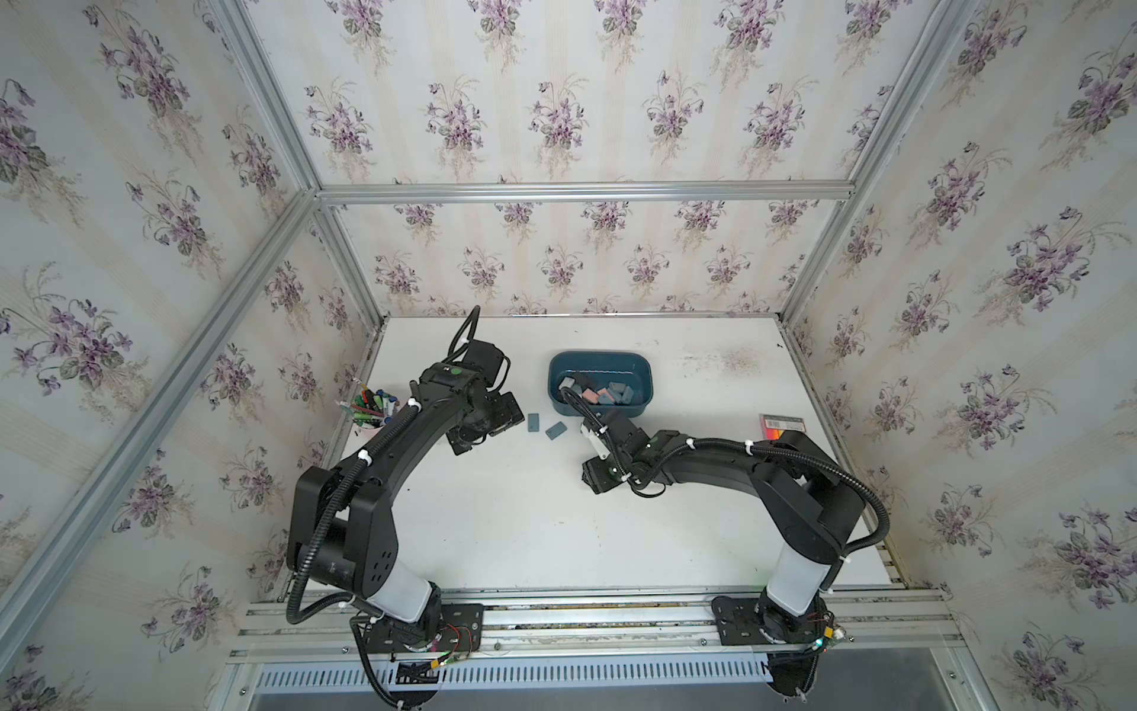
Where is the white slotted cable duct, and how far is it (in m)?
(280, 679), 0.694 m
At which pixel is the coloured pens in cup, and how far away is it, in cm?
(366, 406), 89.8 cm
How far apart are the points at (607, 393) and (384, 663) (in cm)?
66.0
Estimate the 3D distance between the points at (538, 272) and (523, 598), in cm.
76.3
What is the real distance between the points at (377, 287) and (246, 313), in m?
0.45
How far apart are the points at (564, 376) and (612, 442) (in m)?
0.36
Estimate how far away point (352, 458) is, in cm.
46.8
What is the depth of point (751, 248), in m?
1.11
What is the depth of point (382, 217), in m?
1.02
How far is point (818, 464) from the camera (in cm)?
45.5
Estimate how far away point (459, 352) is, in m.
0.70
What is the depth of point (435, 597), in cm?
67.5
